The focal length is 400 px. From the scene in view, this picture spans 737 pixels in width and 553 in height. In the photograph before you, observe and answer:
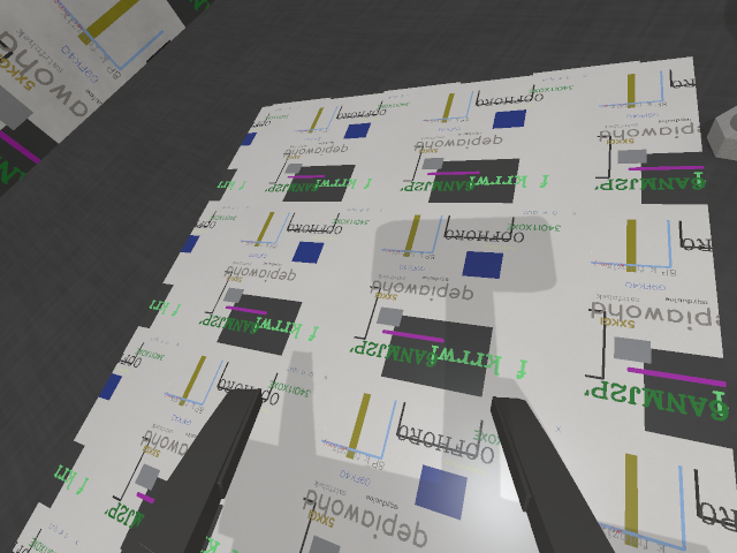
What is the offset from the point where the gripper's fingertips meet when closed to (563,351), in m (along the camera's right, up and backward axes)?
(0.055, 0.009, -0.014)

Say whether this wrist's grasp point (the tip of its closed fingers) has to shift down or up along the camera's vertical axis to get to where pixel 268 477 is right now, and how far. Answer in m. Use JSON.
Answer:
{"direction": "down", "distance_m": 0.032}

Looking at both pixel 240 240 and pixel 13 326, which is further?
pixel 13 326

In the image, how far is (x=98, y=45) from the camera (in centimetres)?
45.8

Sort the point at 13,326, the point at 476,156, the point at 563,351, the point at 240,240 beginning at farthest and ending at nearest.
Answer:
the point at 13,326, the point at 240,240, the point at 476,156, the point at 563,351

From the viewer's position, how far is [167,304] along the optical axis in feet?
0.60

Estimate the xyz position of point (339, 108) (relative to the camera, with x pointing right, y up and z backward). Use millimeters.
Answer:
(-16, 90, -215)

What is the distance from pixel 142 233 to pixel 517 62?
0.689ft

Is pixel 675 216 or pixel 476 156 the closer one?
pixel 675 216

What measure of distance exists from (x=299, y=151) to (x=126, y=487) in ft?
0.53

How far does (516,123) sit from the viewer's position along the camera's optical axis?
16.7 cm

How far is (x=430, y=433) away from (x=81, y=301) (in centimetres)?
19.1

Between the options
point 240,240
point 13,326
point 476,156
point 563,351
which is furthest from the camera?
point 13,326

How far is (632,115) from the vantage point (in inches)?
5.91

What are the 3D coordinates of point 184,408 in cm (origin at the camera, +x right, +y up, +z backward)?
(-6.9, -5.0, -15.1)

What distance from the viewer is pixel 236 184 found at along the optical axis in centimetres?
21.2

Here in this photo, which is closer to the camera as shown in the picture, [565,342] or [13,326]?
[565,342]

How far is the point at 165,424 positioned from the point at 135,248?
107 millimetres

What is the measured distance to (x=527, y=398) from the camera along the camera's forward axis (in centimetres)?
11.3

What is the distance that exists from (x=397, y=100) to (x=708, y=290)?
152 mm

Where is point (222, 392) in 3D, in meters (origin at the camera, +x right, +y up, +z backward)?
(-0.054, -0.043, -0.149)

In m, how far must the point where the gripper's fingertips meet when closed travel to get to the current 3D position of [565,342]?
0.06

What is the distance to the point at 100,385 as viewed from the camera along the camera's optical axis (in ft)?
0.56

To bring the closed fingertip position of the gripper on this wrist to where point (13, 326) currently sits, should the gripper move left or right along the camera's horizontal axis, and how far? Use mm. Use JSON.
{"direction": "left", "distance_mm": 192}

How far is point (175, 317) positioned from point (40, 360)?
0.08m

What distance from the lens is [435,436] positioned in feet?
0.38

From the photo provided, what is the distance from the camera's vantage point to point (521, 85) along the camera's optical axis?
0.584 ft
